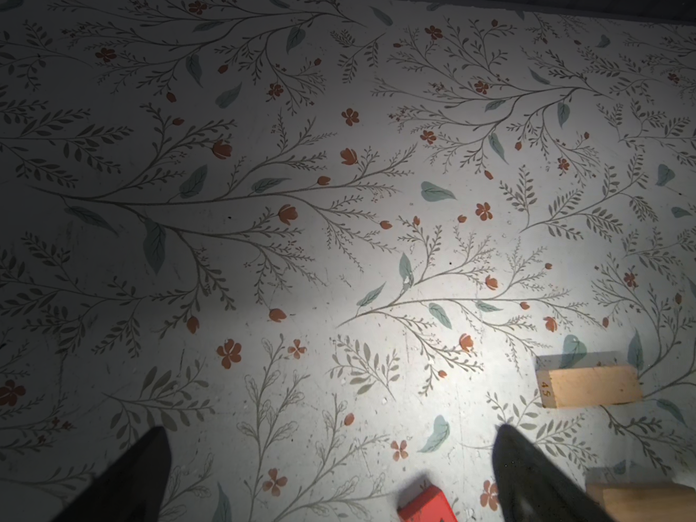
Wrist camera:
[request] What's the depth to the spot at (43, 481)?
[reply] about 202 mm
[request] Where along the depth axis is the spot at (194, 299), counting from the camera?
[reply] about 247 mm
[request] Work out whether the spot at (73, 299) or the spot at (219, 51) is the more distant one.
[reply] the spot at (219, 51)
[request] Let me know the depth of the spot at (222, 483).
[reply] about 222 mm
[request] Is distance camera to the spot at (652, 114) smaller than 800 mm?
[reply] yep
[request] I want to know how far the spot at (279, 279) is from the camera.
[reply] about 264 mm
